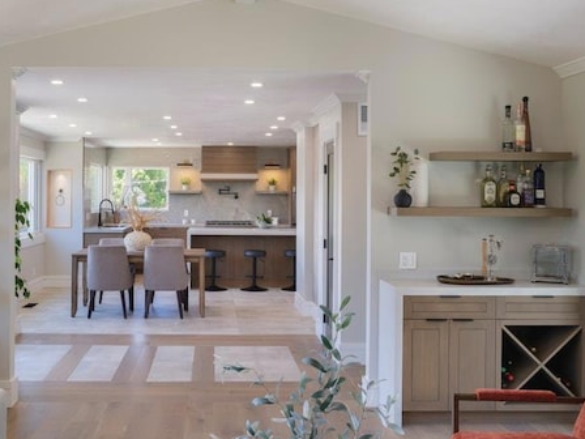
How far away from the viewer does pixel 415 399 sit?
154 inches

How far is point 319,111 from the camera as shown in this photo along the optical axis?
6.47m

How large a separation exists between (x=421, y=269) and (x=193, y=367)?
2178mm

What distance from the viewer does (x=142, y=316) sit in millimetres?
7163

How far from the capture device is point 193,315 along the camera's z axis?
7.32m

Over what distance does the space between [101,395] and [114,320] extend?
2633 mm

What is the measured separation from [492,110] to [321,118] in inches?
97.2

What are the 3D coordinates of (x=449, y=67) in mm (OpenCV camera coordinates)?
(1110, -1081, 4256)

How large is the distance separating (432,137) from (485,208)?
0.60 m

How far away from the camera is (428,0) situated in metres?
3.54

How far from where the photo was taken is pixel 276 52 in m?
4.06

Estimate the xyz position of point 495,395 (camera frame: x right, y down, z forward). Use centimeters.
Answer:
(87, 75, 264)

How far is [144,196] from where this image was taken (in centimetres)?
1133

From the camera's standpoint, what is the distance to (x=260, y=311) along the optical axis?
302 inches

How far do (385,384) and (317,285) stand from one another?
277cm

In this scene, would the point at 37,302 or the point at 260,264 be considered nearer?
the point at 37,302

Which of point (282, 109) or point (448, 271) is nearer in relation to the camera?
point (448, 271)

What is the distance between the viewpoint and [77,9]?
359cm

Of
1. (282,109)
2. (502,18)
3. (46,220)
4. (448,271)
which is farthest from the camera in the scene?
(46,220)

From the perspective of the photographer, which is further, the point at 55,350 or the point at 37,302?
the point at 37,302

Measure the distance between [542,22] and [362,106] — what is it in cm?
194

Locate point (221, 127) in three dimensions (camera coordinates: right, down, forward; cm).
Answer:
(-104, -134, 847)

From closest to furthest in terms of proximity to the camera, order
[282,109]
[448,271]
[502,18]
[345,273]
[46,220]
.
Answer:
1. [502,18]
2. [448,271]
3. [345,273]
4. [282,109]
5. [46,220]
